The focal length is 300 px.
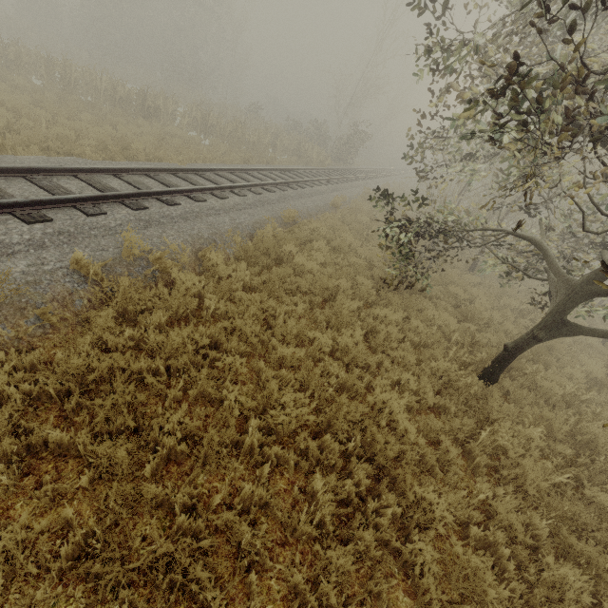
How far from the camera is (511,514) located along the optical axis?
4113 millimetres

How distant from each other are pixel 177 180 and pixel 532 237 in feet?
32.0

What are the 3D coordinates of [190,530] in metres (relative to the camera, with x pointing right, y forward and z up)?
(-1.09, 2.92, -2.18)

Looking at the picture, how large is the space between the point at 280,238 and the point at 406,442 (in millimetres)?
6579

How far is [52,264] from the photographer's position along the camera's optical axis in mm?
4855

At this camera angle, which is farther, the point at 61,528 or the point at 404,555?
the point at 404,555

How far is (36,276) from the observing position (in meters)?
4.55

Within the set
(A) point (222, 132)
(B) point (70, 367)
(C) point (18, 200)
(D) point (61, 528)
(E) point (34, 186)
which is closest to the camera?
(D) point (61, 528)

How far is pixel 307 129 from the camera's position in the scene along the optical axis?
1230 inches

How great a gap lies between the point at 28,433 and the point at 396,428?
482 cm

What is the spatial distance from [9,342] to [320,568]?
4633 millimetres

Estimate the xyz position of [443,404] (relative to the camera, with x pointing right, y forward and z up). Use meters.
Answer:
(2.65, 5.79, -1.91)

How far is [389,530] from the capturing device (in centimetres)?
346

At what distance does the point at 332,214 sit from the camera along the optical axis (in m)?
13.3

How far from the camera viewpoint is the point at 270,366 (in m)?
5.34

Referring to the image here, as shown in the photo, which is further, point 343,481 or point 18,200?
point 18,200

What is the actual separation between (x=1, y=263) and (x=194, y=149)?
507 inches

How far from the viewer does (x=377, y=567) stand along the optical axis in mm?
3268

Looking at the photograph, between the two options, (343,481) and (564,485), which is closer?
(343,481)

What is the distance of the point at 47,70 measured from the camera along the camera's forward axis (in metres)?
15.4

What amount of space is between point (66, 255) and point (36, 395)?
263 cm

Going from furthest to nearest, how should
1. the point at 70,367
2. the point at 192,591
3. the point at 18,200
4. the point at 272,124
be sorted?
the point at 272,124 → the point at 18,200 → the point at 70,367 → the point at 192,591

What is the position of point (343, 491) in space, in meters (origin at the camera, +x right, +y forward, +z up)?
(0.48, 3.71, -2.29)
